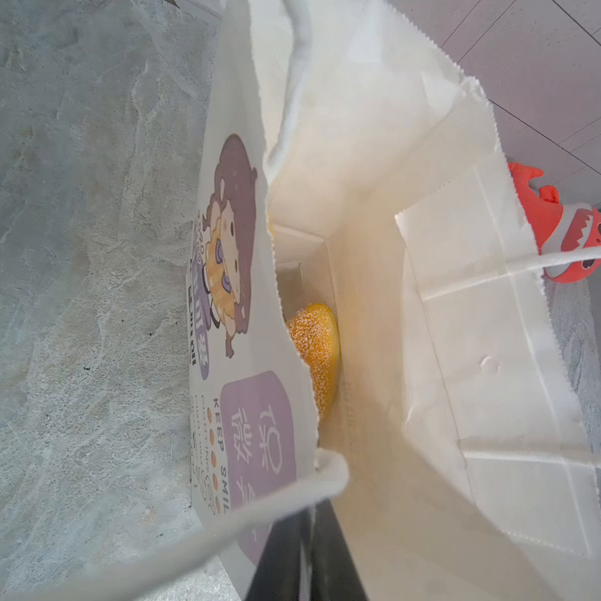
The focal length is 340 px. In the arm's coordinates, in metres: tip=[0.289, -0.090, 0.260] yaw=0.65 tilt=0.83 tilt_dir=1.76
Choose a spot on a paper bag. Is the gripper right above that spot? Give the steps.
Paper bag: pixel (385, 214)
Where the gripper would land: (255, 480)
Offset right in the image: about 0.102 m
Offset up in the image: about 0.150 m
Image right, in the arm's axes = (cos(yaw), sin(yaw)) = (cos(0.65), sin(0.65)) = (0.796, 0.605)
Image up, in the arm's axes = (-sin(yaw), cos(yaw)) = (-0.605, 0.796)
Move = offset right * image right + offset up * image up = 0.102 * (0.796, 0.605) + 0.150 * (-0.605, 0.796) = (-0.010, 0.181) m
New position = tip + move = (0.289, -0.090) + (-0.010, 0.181) = (0.279, 0.091) m
Distance to move = sqrt((-0.010)^2 + 0.181^2) = 0.181 m
Lined up (within 0.02 m)? 0.181 >= 0.02, so no
